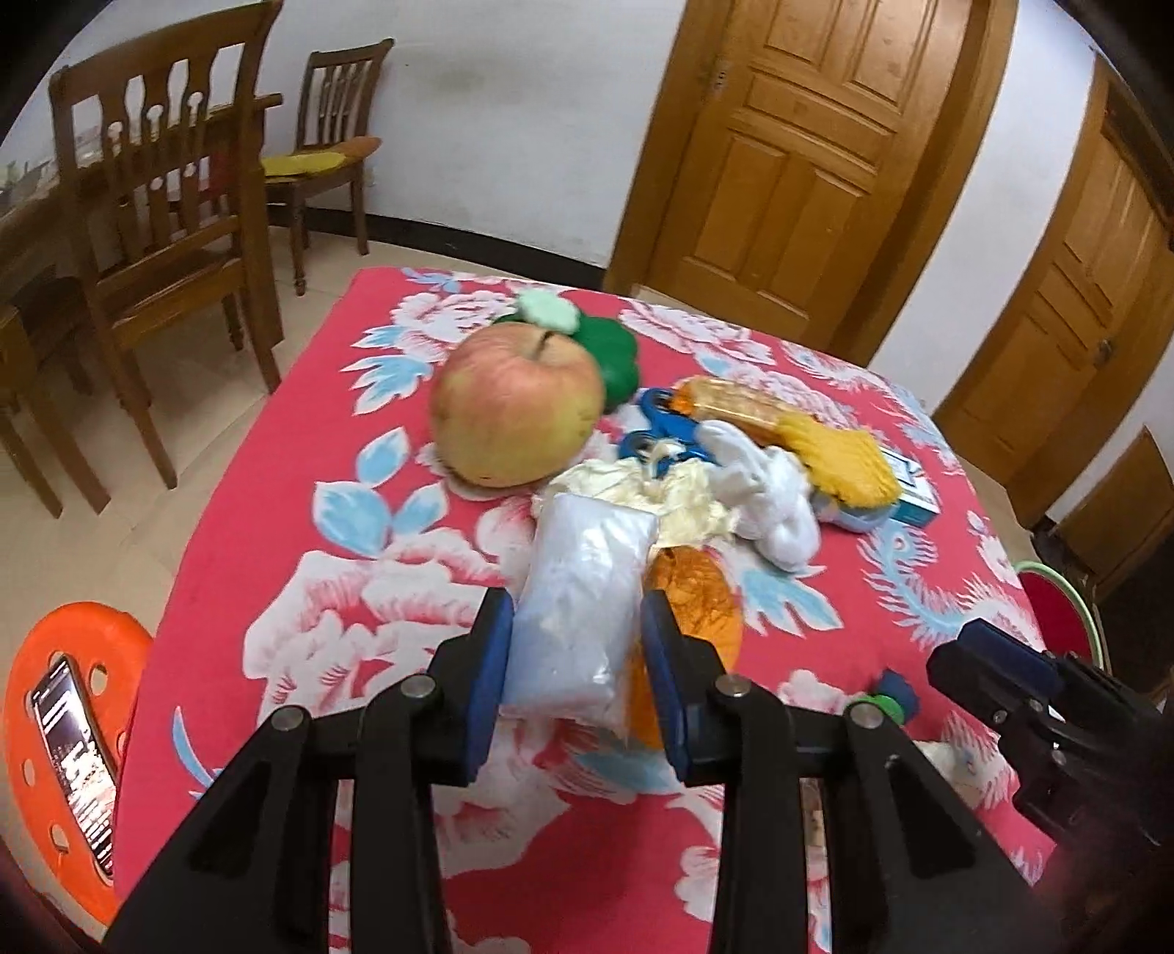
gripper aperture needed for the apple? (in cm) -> 6.3 cm
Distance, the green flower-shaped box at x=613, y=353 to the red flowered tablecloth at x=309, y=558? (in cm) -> 19.1 cm
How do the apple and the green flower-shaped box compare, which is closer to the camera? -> the apple
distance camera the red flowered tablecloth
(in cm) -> 15.9 cm
